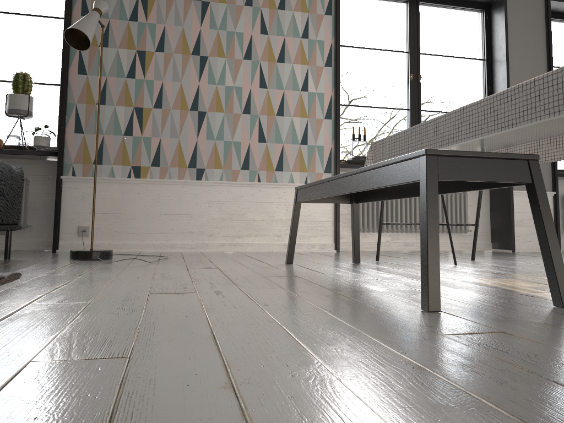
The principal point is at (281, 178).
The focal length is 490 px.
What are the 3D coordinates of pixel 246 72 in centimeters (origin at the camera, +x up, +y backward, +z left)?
(93, -429, 31)

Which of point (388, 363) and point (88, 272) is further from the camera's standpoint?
point (88, 272)

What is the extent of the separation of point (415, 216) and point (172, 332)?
403cm

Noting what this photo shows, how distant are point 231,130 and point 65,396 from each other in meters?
3.64

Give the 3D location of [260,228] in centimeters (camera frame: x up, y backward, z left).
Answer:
(-43, -419, 18)

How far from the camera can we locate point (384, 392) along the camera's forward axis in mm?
673

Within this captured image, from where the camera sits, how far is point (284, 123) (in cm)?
433

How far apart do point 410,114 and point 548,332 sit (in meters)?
3.93

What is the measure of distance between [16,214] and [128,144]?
4.16 feet

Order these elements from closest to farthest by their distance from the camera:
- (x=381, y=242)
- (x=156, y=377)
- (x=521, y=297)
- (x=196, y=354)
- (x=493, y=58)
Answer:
(x=156, y=377), (x=196, y=354), (x=521, y=297), (x=381, y=242), (x=493, y=58)

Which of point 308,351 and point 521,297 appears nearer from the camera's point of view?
point 308,351

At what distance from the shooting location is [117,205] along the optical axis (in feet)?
12.9

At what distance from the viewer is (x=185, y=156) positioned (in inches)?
162

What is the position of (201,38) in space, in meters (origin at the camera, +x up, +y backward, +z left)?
(1.21, -4.23, 0.70)

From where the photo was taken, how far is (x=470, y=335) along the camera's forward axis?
1051 mm

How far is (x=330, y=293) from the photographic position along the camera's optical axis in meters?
1.66

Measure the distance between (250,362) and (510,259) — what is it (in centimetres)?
335

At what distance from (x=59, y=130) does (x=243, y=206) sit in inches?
62.6

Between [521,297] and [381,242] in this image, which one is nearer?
[521,297]

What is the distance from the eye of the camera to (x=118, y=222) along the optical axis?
3932mm

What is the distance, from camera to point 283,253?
3.97m

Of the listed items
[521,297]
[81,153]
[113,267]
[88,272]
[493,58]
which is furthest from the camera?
[493,58]

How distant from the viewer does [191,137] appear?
13.6 feet
